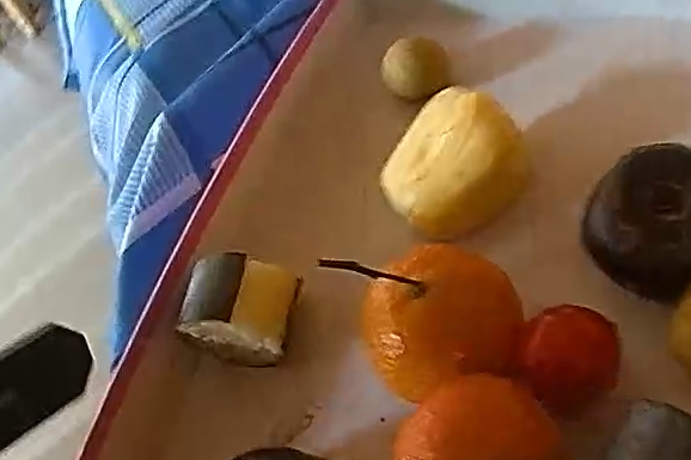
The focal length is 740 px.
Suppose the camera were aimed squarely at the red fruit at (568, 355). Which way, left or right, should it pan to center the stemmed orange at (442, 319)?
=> Left.
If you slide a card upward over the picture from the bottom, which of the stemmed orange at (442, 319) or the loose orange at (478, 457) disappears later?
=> The stemmed orange.
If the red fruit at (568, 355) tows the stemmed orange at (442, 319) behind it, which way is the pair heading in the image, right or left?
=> Right.
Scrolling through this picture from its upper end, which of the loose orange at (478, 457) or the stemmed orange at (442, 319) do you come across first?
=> The stemmed orange.
